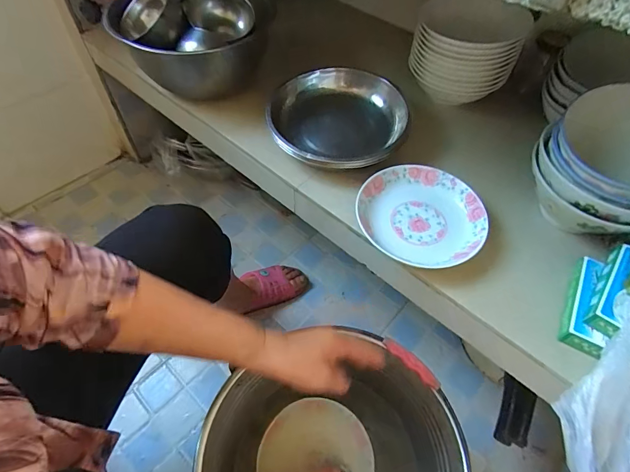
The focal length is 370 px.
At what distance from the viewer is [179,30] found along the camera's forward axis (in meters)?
0.604

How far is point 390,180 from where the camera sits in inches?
21.71

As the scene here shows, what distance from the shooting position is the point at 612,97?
44.5 centimetres

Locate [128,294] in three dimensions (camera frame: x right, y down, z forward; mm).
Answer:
(-167, 52, 329)

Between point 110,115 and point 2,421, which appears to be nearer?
point 2,421

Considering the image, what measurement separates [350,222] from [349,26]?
1.924 ft

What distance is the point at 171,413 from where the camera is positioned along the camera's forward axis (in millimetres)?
721

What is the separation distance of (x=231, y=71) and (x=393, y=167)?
34.8cm

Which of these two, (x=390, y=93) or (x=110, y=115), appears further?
(x=110, y=115)

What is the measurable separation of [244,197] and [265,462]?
2.179 feet

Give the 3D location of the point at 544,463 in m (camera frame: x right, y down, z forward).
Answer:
(0.426, 0.423, 0.686)

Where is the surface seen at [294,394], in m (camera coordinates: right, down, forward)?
(-0.034, 0.265, 0.617)

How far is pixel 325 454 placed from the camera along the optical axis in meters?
0.565

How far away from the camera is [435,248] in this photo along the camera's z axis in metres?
0.495

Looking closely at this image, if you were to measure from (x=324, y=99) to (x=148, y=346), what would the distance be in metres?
0.503

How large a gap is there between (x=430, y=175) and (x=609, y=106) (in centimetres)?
22.2

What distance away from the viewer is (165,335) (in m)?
0.343

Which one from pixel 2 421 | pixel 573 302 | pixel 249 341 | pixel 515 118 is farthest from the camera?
pixel 515 118

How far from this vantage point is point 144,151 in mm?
1085

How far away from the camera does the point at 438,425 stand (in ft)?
1.585

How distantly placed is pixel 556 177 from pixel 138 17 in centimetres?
69.3

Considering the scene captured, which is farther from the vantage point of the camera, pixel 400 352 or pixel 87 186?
pixel 87 186

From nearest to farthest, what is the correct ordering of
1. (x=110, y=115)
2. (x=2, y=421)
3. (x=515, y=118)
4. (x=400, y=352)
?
(x=2, y=421) < (x=400, y=352) < (x=515, y=118) < (x=110, y=115)
